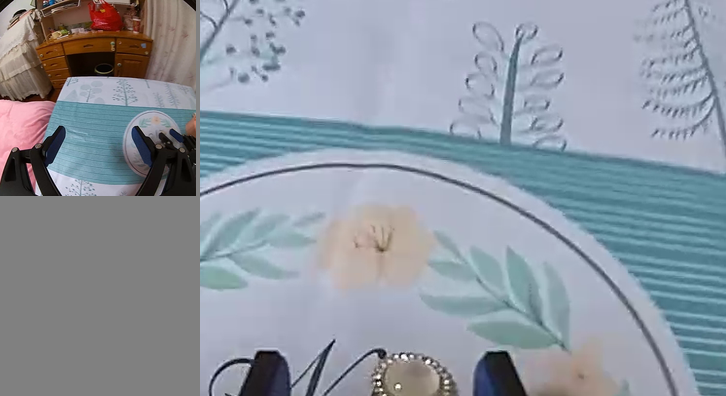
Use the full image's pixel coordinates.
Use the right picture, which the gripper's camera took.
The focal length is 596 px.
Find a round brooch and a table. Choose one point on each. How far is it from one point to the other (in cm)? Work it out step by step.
Round brooch: at (414, 386), depth: about 14.4 cm
Table: at (380, 28), depth: about 24.0 cm
Gap across the image: about 12.0 cm
Depth gap = 24.0 - 14.4 = 9.6 cm
Straight-line distance = sqrt(gap across the image^2 + depth gap^2) = sqrt(12.0^2 + 9.6^2) = 15.4 cm
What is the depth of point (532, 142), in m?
0.192
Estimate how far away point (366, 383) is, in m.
0.146
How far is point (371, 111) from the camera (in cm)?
20.8
